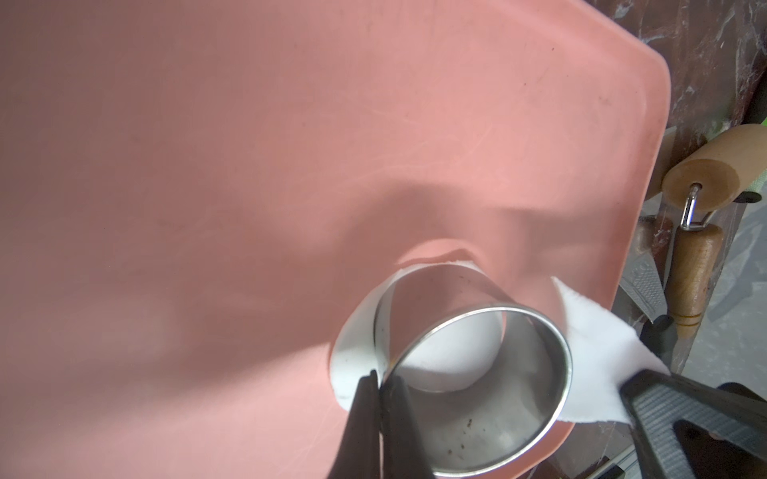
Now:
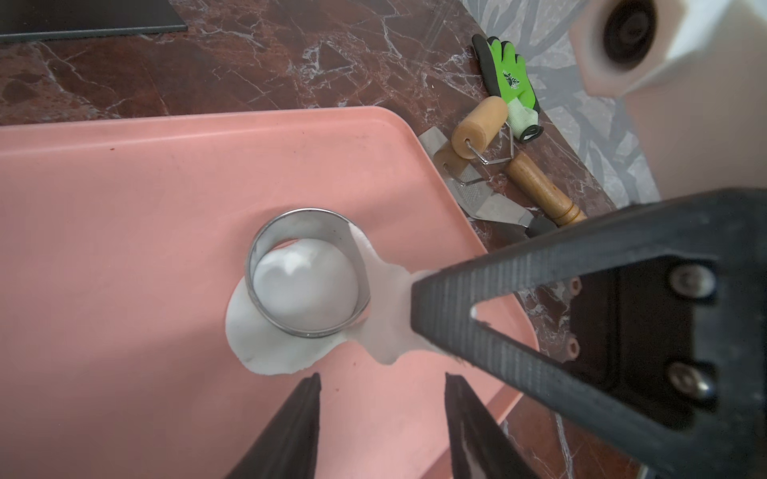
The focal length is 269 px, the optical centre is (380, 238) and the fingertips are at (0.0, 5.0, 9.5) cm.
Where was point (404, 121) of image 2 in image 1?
[668, 104]
